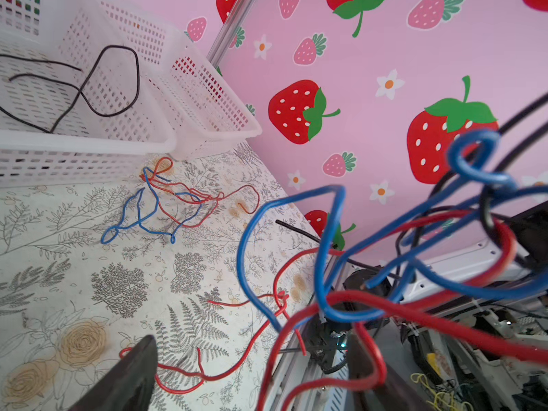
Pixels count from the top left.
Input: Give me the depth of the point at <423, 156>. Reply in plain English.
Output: Around 62.4 cm.
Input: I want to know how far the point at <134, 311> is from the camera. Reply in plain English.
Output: The camera is 24.4 cm from the point at <134, 311>.
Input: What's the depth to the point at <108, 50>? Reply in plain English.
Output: About 33.2 cm.
